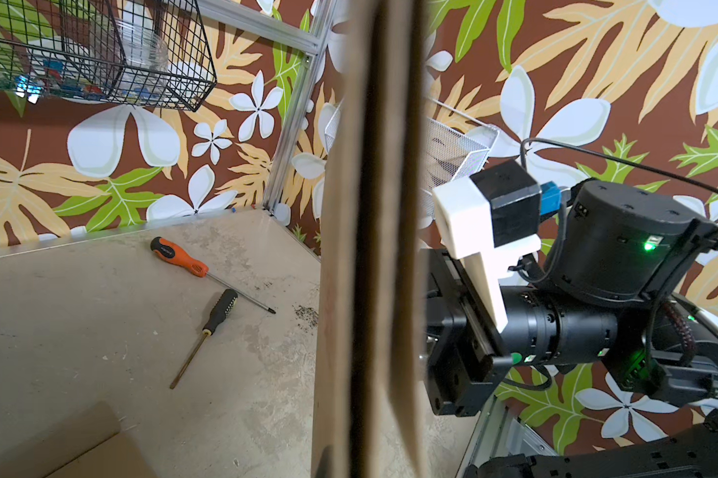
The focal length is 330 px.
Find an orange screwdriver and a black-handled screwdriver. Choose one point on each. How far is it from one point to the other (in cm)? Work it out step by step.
Orange screwdriver: at (166, 248), depth ≈ 60.5 cm
Black-handled screwdriver: at (225, 303), depth ≈ 57.2 cm
Difference across the image ≈ 15.1 cm
Depth difference = 60.5 - 57.2 = 3.3 cm
Distance = √(difference across the image² + depth difference²) = √(15.1² + 3.3²) = 15.5 cm
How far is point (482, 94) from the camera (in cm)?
58.3
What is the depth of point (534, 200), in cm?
16.0
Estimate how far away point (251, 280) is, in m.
0.68
